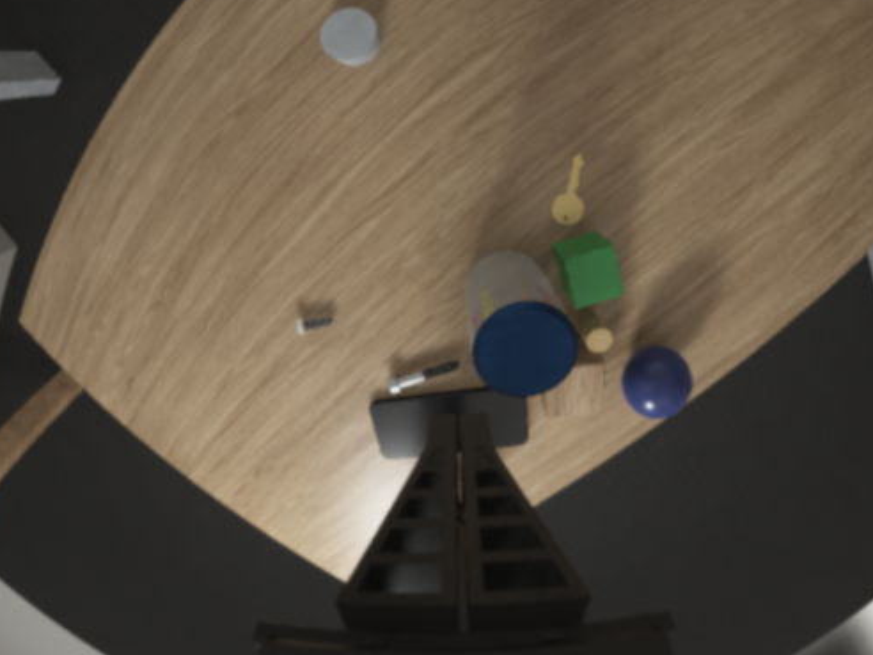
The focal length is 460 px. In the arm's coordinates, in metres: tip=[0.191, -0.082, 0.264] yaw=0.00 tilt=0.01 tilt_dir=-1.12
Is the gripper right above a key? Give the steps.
Key: at (568, 199)
Spot straight below the gripper: (452, 248)
Offset right in the image ≈ 0.092 m
Offset up in the image ≈ 0.041 m
Image right, in the arm's axes = (cos(yaw), sin(yaw)) = (cos(0.00), sin(0.00)) = (1.000, 0.000)
Image up, in the arm's axes = (-sin(yaw), cos(yaw)) = (0.000, 1.000)
Move = offset right × image right + offset up × image up = 0.092 × (1.000, 0.000) + 0.041 × (0.000, 1.000) = (0.092, 0.041) m
Goal = tip + move = (0.191, -0.082) + (0.092, 0.041) = (0.283, -0.041) m
Distance to move = √(0.092² + 0.041²) = 0.101 m
Lined up (within 0.02 m)? 0.101 ≥ 0.02, so no
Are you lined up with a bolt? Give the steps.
Bolt: at (421, 375)
Spot straight below the gripper: (452, 248)
Offset right in the image ≈ -0.031 m
Offset up in the image ≈ -0.110 m
Image right, in the arm's axes = (cos(yaw), sin(yaw)) = (cos(0.00), sin(0.00)) = (1.000, 0.000)
Image up, in the arm's axes = (-sin(yaw), cos(yaw)) = (0.000, 1.000)
Move = offset right × image right + offset up × image up = -0.031 × (1.000, 0.000) + (-0.110) × (0.000, 1.000) = (-0.031, -0.110) m
Goal = tip + move = (0.191, -0.082) + (-0.031, -0.110) = (0.160, -0.192) m
Distance to move = √((-0.031)² + (-0.110)²) = 0.114 m
Lined up (within 0.02 m)? 0.114 ≥ 0.02, so no
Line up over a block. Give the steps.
Block: at (588, 268)
Spot straight below the gripper: (452, 248)
Offset right in the image ≈ 0.099 m
Offset up in the image ≈ -0.003 m
Image right, in the arm's axes = (cos(yaw), sin(yaw)) = (cos(0.00), sin(0.00)) = (1.000, 0.000)
Image up, in the arm's axes = (-sin(yaw), cos(yaw)) = (0.000, 1.000)
Move = offset right × image right + offset up × image up = 0.099 × (1.000, 0.000) + (-0.003) × (0.000, 1.000) = (0.099, -0.003) m
Goal = tip + move = (0.191, -0.082) + (0.099, -0.003) = (0.290, -0.085) m
Distance to move = √(0.099² + (-0.003)²) = 0.099 m
Already lined up (within 0.02 m)? 0.099 ≥ 0.02, so no
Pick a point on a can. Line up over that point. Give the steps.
Can: at (517, 327)
Spot straight below the gripper: (452, 248)
Offset right in the image ≈ 0.036 m
Offset up in the image ≈ -0.015 m
Image right, in the arm's axes = (cos(yaw), sin(yaw)) = (cos(0.00), sin(0.00)) = (1.000, 0.000)
Image up, in the arm's axes = (-sin(yaw), cos(yaw)) = (0.000, 1.000)
Move = offset right × image right + offset up × image up = 0.036 × (1.000, 0.000) + (-0.015) × (0.000, 1.000) = (0.036, -0.015) m
Goal = tip + move = (0.191, -0.082) + (0.036, -0.015) = (0.227, -0.097) m
Distance to move = √(0.036² + (-0.015)²) = 0.039 m
Already lined up (within 0.02 m)? 0.039 ≥ 0.02, so no
